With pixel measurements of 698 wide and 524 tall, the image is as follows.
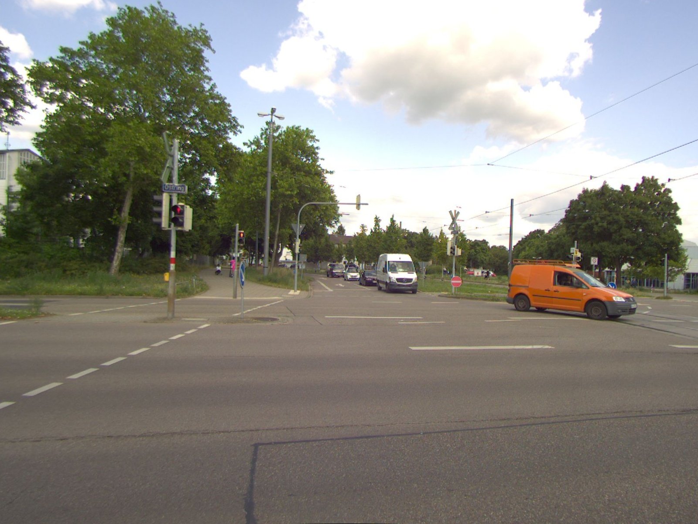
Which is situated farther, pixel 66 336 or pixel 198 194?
pixel 198 194

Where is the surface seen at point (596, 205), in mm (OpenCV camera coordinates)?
(29219, -6460, 50653)

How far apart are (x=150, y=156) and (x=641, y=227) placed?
50123mm

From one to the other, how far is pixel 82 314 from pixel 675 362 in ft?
39.9

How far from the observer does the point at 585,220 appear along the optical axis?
50.0 m

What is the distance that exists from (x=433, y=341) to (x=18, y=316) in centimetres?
909

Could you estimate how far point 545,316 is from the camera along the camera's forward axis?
43.0 feet

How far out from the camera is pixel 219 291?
2074cm

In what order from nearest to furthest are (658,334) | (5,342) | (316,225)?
(5,342), (658,334), (316,225)

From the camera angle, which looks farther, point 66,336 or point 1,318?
point 1,318

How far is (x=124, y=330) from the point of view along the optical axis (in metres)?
8.38

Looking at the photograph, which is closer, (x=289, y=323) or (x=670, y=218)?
(x=289, y=323)

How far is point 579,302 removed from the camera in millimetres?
14865

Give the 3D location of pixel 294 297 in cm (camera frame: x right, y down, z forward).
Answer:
(-245, 154, 1942)

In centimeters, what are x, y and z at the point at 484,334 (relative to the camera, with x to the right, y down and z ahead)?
(297, 153, 941)

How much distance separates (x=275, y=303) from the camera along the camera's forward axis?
15.1 meters

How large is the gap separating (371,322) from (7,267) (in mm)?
22206

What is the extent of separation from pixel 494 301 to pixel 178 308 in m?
13.3

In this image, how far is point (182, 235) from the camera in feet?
120

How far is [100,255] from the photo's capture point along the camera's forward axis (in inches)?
1111

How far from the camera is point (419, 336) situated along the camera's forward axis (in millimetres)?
9031

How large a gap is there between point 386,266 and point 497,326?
17978 millimetres

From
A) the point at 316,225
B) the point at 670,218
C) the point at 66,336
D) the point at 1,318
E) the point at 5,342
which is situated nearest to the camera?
the point at 5,342
